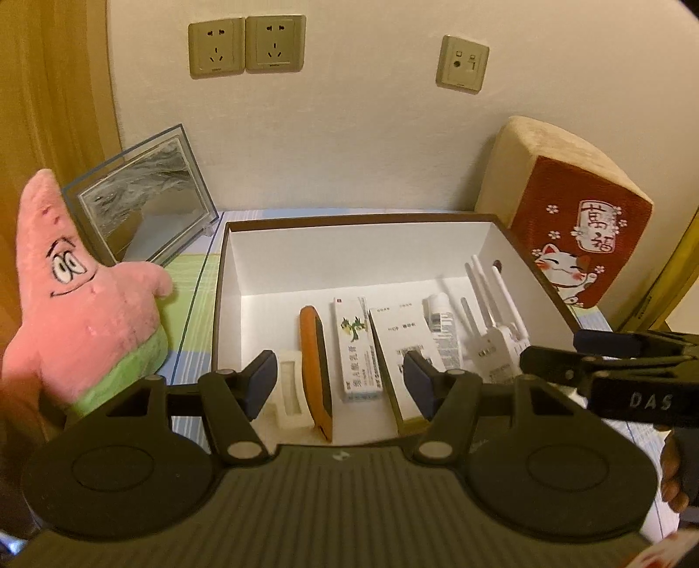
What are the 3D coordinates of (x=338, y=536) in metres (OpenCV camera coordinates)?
(0.000, 0.040, 0.039)

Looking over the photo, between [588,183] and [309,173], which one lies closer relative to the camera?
[588,183]

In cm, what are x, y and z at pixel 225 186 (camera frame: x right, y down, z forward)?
(-19.4, -15.3, 51.2)

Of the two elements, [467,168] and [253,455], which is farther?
[467,168]

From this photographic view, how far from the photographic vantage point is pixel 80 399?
19.9 centimetres

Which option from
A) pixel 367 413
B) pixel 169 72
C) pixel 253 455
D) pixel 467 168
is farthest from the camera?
pixel 467 168

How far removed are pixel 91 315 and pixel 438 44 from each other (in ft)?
1.827

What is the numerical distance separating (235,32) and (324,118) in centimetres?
19.6

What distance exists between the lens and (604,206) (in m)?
0.323

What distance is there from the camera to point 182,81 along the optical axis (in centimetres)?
37.6

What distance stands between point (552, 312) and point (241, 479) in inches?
13.91

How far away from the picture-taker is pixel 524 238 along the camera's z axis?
1.275ft

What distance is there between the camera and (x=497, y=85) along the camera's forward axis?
17.21 inches

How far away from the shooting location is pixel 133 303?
0.848 ft

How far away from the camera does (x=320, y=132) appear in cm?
47.6

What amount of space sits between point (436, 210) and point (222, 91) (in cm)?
44.1

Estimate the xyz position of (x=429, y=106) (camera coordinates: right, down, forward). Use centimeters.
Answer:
(14.4, -27.7, 46.2)

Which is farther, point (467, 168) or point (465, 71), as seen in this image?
point (467, 168)

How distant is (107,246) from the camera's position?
0.333m

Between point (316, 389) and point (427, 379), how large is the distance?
0.677ft

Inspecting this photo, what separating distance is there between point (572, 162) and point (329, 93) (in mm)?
354

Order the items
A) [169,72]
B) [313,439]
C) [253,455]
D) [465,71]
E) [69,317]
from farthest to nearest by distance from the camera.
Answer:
1. [465,71]
2. [169,72]
3. [313,439]
4. [69,317]
5. [253,455]

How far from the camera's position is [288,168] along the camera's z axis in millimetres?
511
